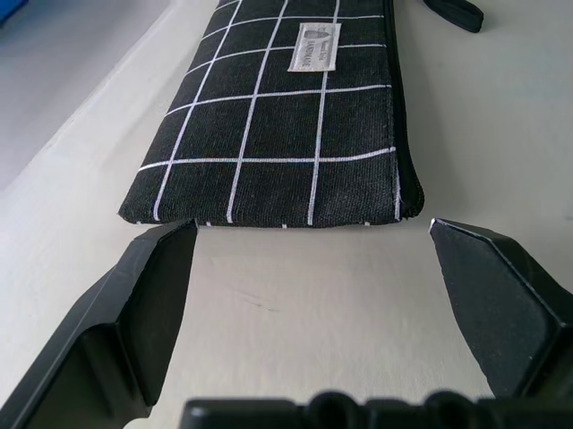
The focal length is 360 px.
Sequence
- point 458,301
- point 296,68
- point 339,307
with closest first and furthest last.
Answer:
1. point 458,301
2. point 339,307
3. point 296,68

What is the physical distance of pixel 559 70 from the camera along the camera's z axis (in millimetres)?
184

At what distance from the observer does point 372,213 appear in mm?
141

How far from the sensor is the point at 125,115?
0.22 meters

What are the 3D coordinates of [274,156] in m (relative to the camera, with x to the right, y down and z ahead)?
(-0.005, -0.028, 0.163)

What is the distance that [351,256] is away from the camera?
0.15m

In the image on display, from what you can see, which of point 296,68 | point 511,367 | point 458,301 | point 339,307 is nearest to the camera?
point 511,367

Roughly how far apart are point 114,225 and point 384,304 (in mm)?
132

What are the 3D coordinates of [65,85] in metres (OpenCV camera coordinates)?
(-0.160, -0.096, 0.255)

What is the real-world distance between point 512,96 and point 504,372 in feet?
0.52

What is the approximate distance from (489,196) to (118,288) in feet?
0.48

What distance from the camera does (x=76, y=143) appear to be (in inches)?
8.51

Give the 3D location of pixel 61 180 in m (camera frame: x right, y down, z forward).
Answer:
(-0.128, -0.020, 0.200)

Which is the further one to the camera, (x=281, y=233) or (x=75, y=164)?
(x=75, y=164)

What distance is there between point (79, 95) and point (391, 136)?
0.22 m

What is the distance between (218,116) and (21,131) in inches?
5.88

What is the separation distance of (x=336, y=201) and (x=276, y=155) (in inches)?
1.48

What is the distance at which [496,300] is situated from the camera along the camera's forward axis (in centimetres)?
7.3

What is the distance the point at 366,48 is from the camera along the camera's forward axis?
19.4cm

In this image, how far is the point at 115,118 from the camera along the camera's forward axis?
222 millimetres

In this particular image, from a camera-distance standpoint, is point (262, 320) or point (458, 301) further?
point (262, 320)

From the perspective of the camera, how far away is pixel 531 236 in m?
0.14
